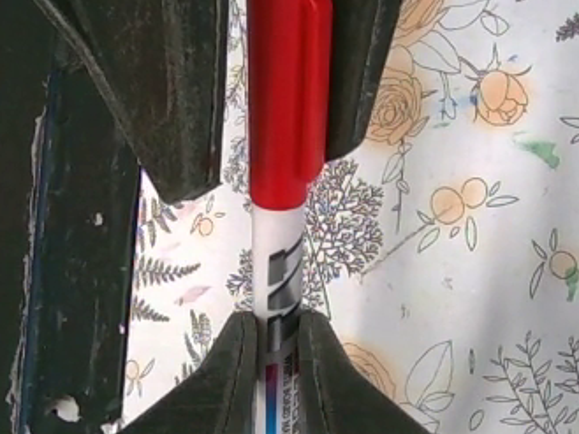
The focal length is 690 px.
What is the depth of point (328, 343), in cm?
12.5
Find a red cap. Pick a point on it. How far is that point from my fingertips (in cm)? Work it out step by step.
Where the fingertips would meet: pixel (281, 328), depth ~ 14.9 cm
Red cap: pixel (289, 4), depth ~ 10.6 cm
Forward = object depth - fingertip depth = 10.6 - 14.9 = -4.3 cm
Right of the fingertips ~ 0.2 cm
Down from the fingertips ~ -5.5 cm
Total distance = sqrt(forward**2 + right**2 + down**2) = sqrt((-4.3)**2 + 0.2**2 + (-5.5)**2) = 7.0 cm
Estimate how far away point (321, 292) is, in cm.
25.6
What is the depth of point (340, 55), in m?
0.112
